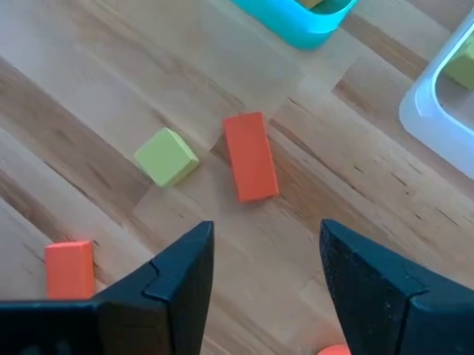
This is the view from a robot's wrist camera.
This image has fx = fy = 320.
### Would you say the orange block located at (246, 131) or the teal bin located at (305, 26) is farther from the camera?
The orange block lies farther out.

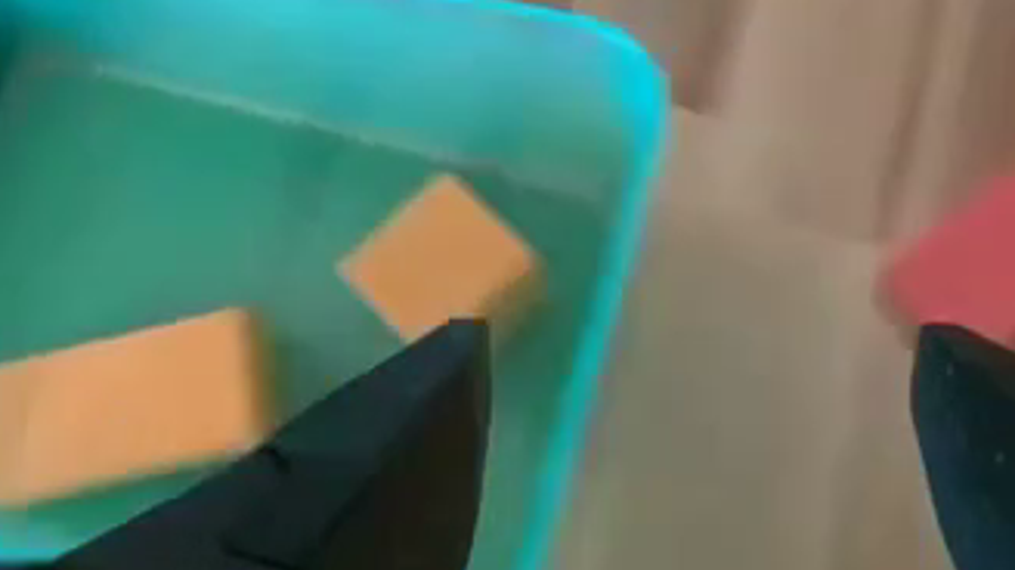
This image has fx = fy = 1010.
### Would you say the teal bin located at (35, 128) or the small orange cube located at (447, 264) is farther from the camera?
The teal bin lies farther out.

